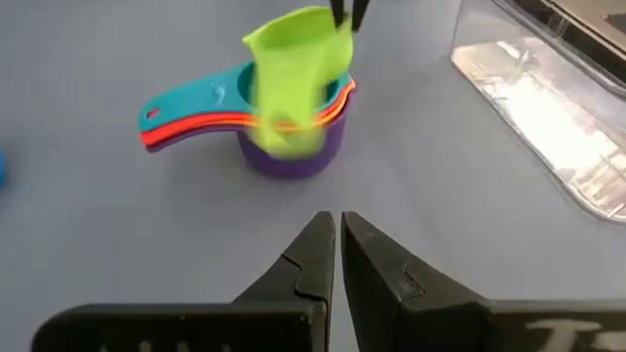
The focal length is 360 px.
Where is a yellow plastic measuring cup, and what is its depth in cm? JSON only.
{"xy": [301, 48], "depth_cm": 21.8}
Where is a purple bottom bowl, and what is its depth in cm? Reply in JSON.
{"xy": [276, 167], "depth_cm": 26.4}
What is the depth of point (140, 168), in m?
0.27
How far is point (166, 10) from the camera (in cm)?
43.4
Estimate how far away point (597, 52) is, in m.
0.38
